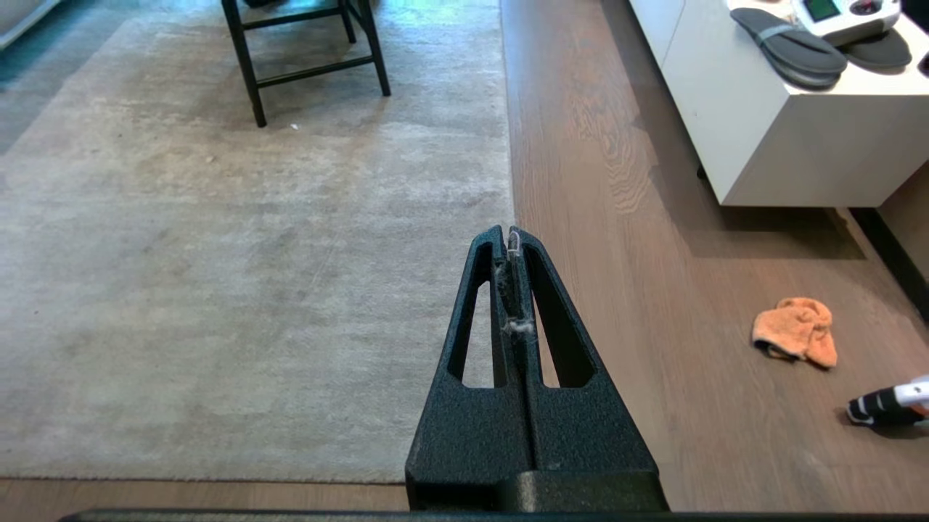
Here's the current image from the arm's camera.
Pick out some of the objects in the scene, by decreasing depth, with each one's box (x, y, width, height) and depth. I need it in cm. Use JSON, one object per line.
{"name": "gray rug", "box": [0, 0, 513, 482], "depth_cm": 107.2}
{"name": "orange cloth", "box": [752, 297, 86, 71], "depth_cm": 99.2}
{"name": "white cabinet", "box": [633, 0, 296, 207], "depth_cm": 95.5}

